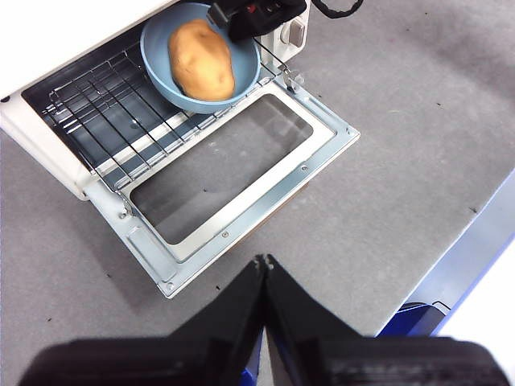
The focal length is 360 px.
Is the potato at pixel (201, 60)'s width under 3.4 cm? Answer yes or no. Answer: no
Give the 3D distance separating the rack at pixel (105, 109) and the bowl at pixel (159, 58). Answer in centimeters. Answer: 12.3 cm
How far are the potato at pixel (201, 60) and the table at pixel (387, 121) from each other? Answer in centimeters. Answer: 26.6 cm
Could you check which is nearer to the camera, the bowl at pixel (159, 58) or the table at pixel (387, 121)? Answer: the bowl
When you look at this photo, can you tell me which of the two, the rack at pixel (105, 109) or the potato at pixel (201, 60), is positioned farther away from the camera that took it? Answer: the rack
